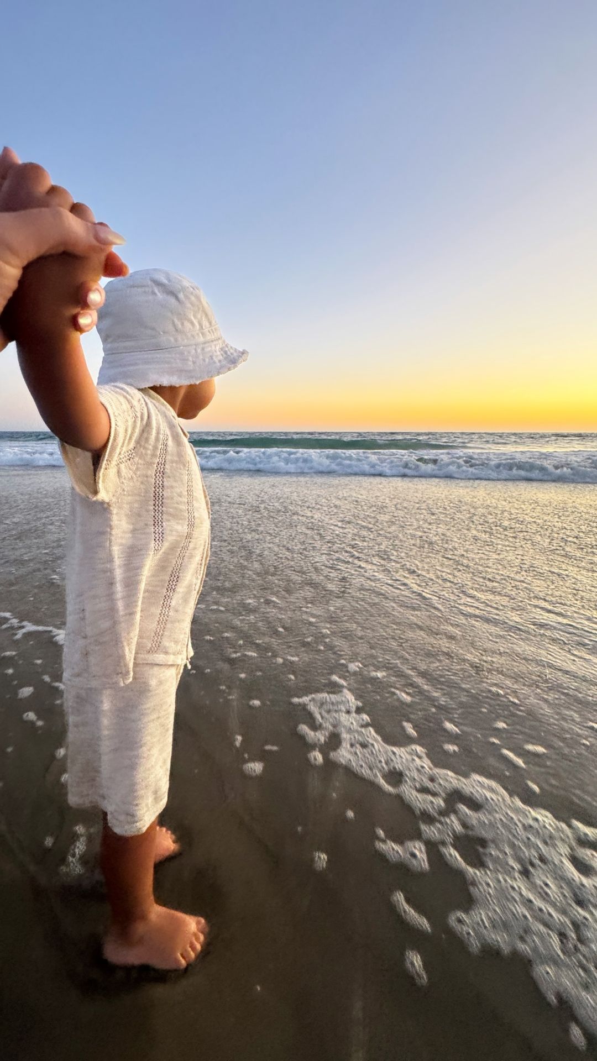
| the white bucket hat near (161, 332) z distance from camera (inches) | 29 |
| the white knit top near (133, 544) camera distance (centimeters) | 68 |
